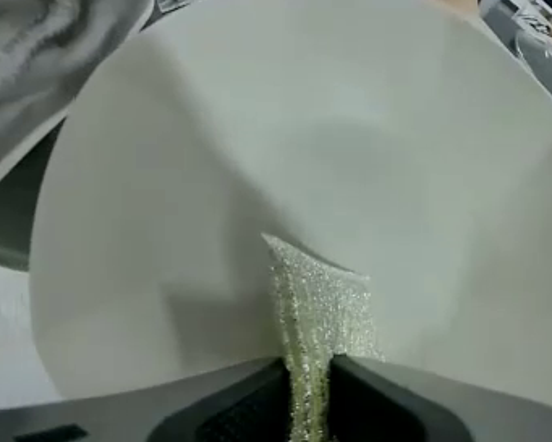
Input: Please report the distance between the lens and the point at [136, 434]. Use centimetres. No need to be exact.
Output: 4cm
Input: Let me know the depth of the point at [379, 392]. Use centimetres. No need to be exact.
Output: 6cm
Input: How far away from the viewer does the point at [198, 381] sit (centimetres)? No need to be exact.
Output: 7cm
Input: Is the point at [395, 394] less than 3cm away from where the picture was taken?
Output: No
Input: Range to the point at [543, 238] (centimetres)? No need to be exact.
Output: 13cm
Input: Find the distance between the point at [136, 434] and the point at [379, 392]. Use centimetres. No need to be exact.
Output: 7cm
